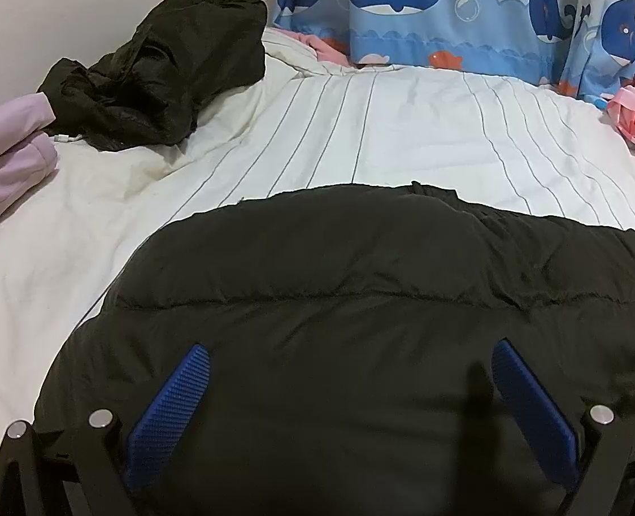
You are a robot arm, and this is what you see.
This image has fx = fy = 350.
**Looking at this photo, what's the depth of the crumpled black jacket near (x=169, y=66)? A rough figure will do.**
around 0.46 metres

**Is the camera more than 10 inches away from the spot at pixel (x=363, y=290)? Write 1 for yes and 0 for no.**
0

